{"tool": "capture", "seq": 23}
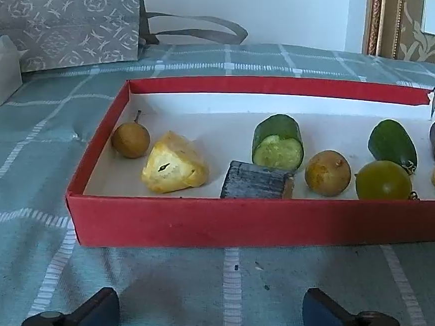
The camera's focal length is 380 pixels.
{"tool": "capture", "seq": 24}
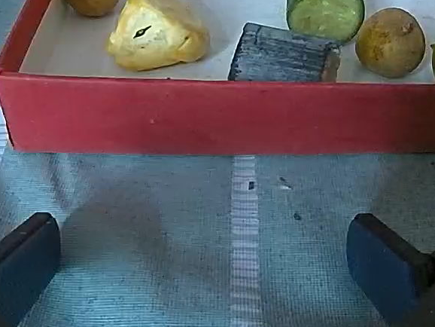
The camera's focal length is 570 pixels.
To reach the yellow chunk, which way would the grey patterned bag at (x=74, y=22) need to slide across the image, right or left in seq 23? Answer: right
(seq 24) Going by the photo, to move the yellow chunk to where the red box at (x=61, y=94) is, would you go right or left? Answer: left
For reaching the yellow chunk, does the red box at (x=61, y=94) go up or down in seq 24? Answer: up
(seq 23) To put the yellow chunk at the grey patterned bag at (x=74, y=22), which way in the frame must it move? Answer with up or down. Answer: up
